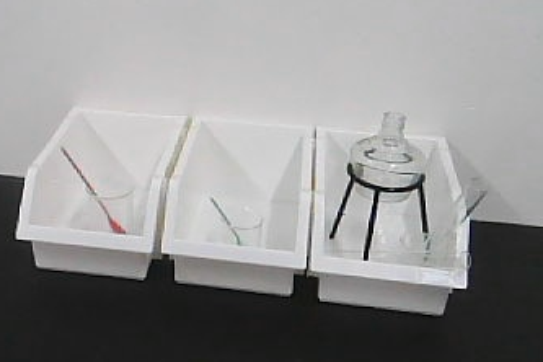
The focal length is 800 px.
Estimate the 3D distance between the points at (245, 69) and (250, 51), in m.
0.02
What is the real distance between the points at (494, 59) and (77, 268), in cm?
54.6
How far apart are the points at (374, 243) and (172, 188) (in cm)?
26.7
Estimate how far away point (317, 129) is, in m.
1.00
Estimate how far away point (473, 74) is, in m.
0.96
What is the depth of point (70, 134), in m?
1.03
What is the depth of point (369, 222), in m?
1.01
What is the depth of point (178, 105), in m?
1.04
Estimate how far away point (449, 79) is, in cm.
96.4
